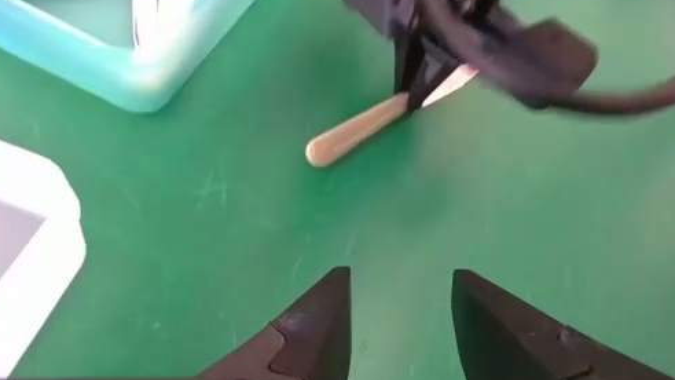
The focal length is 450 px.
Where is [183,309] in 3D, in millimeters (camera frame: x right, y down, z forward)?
(-85, 66, 249)

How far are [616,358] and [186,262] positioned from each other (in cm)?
23.7

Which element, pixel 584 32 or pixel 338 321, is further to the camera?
pixel 584 32

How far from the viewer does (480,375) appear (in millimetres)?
85

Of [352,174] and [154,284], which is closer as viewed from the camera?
[154,284]

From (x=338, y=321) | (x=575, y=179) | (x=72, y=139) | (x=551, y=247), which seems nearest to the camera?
(x=338, y=321)

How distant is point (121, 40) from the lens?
31.1 centimetres

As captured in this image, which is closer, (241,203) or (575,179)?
(241,203)

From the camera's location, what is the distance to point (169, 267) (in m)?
0.257

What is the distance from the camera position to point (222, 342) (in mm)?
245

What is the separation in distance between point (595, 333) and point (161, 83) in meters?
0.328

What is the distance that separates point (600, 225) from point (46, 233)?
1.160 feet

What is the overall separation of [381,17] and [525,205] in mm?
181

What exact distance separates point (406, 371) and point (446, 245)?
87 mm

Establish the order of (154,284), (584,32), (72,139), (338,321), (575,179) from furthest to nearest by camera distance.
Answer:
(584,32), (575,179), (72,139), (154,284), (338,321)

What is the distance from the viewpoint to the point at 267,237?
27.6 centimetres

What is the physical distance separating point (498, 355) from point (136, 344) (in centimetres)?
21.6

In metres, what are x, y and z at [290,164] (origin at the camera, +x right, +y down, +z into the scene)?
(-0.031, -0.017, 0.301)

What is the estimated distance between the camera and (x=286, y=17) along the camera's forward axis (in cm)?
35.7

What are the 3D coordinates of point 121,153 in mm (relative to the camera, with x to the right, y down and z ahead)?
(-132, -22, 281)

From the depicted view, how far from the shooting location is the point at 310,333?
71 millimetres

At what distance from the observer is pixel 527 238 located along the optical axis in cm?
31.2

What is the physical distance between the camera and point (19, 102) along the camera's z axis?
281mm
